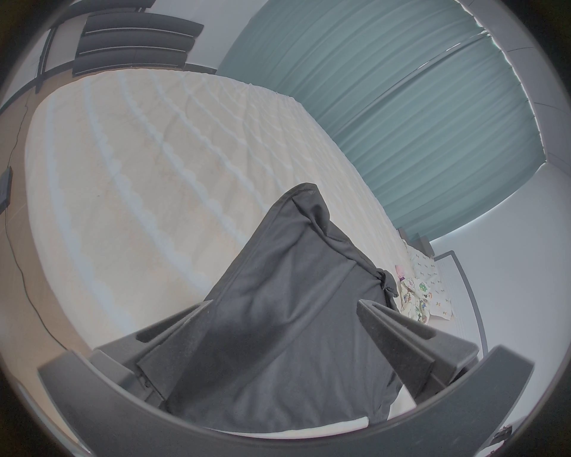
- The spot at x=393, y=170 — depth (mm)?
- Estimated at 1279 millimetres.
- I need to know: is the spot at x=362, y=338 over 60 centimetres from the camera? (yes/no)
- no
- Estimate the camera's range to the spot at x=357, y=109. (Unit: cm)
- The camera is 111.7 centimetres from the spot at x=357, y=109.
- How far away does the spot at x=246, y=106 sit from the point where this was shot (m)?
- The camera is 0.388 metres from the spot at x=246, y=106.
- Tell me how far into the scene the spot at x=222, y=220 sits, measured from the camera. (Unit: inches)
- It's 7.4 inches away.
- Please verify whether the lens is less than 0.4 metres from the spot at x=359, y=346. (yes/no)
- yes
